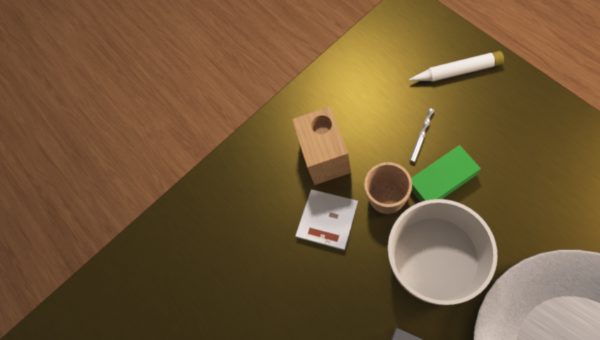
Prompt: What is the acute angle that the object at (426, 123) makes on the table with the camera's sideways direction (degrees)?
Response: 66

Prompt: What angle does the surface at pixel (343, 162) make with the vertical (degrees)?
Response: 0

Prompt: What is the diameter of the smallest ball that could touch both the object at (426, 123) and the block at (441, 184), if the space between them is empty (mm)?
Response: 17

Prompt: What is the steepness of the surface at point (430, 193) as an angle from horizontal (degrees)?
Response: 0

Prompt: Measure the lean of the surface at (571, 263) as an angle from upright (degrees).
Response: 63

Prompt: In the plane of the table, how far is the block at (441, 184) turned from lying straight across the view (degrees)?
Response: 33

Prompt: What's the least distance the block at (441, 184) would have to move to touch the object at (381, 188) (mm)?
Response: 4

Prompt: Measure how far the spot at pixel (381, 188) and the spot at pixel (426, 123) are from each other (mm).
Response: 98

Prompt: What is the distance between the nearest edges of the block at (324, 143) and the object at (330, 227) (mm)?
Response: 7

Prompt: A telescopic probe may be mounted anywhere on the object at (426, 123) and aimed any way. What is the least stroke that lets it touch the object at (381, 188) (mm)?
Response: 29

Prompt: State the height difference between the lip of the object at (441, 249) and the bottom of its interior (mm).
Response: 49

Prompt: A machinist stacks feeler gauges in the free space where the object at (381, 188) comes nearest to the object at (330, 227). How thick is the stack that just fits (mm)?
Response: 13

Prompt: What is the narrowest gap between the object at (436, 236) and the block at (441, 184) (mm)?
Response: 7

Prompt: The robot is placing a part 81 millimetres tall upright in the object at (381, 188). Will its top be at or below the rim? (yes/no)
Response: No

